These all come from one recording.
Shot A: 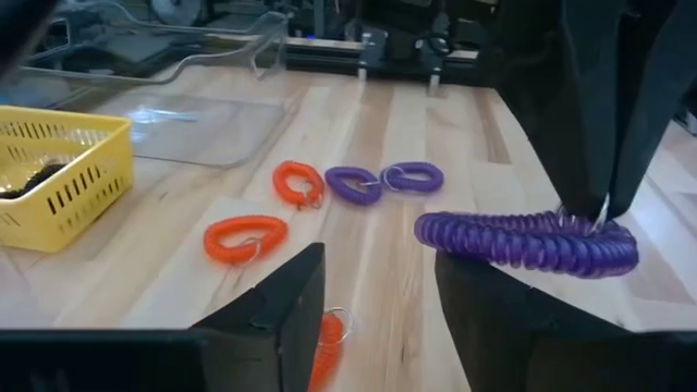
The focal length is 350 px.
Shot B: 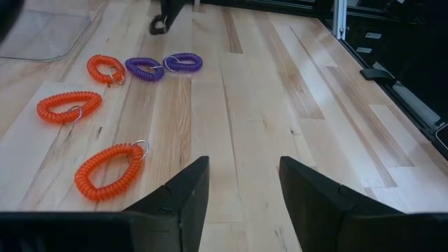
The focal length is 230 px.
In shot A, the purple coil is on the right.
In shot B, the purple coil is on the left.
